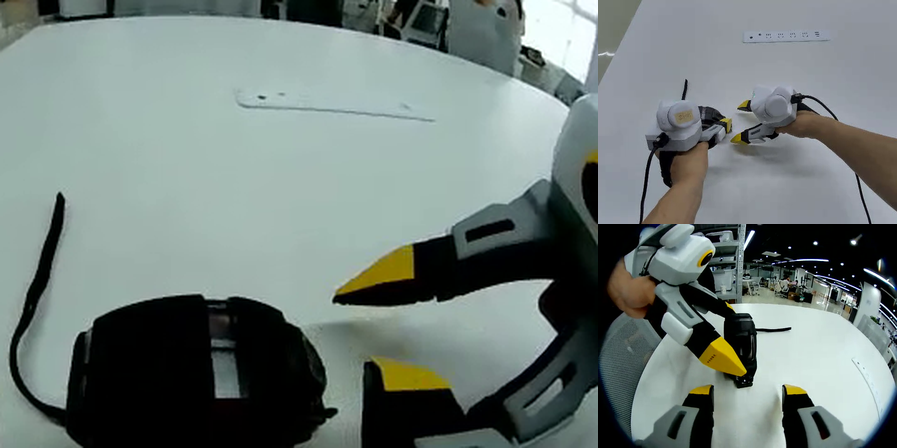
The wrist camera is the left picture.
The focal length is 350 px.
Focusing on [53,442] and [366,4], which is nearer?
[53,442]

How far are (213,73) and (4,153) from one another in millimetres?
305

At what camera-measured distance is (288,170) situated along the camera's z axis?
307 mm

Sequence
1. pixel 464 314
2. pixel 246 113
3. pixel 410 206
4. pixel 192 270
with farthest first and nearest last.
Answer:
pixel 246 113
pixel 410 206
pixel 464 314
pixel 192 270

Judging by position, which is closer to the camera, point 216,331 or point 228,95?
point 216,331

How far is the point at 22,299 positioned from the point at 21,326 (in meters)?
0.025

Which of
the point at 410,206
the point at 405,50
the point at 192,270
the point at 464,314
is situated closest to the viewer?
the point at 192,270

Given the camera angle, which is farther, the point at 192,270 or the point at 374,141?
the point at 374,141

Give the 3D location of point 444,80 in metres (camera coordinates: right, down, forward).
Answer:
(0.356, -0.309, 0.718)

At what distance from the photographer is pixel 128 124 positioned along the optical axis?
31.1 centimetres

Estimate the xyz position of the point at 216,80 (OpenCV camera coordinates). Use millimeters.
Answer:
(-104, -193, 435)

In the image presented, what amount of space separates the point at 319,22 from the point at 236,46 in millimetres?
2598

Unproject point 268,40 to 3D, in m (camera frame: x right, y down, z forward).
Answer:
(-0.045, -0.373, 0.652)

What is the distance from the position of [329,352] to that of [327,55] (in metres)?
0.604

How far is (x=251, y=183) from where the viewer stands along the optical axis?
0.282 meters

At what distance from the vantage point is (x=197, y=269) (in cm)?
20.7

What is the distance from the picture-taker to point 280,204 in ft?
0.887

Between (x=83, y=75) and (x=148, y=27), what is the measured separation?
330mm

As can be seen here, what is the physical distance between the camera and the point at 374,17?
127.78 inches

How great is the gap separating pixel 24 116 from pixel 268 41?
494 millimetres

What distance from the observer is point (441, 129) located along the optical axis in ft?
1.540

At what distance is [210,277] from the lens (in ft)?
0.674

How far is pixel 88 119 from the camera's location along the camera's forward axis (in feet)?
1.004
